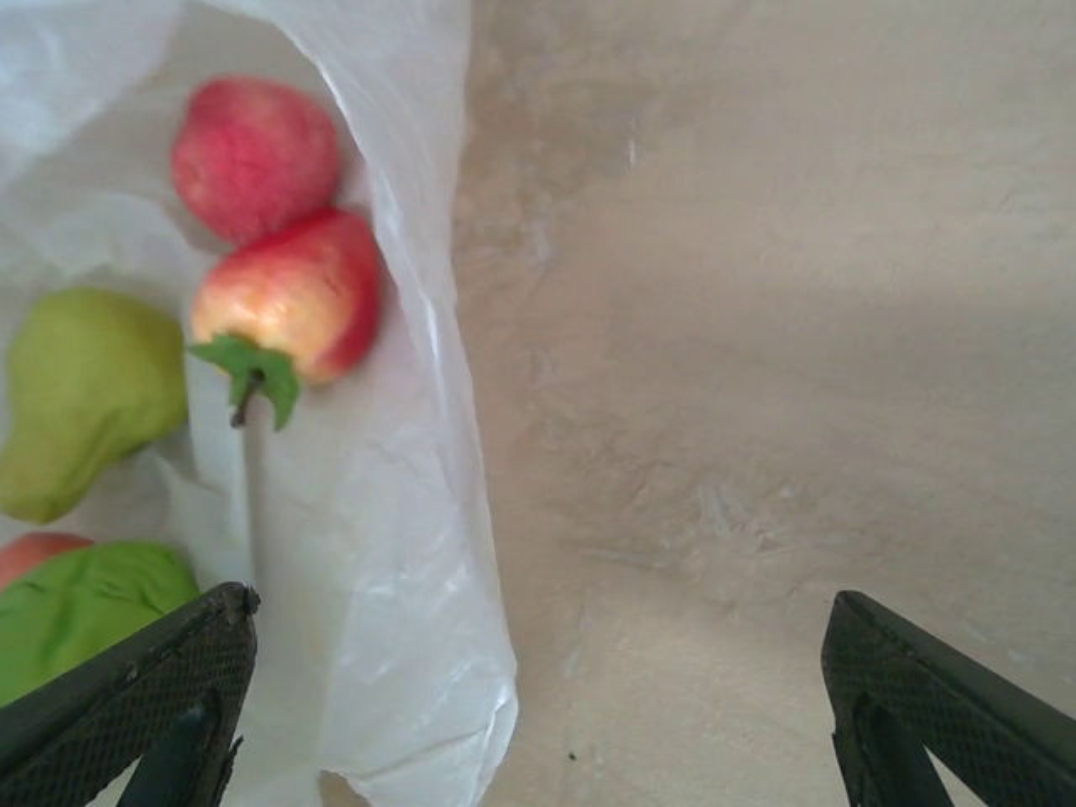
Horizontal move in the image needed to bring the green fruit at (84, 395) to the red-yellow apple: right.
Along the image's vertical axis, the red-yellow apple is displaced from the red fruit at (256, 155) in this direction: down.
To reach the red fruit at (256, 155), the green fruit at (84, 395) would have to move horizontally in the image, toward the right.
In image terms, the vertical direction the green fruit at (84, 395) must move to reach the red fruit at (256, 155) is up.
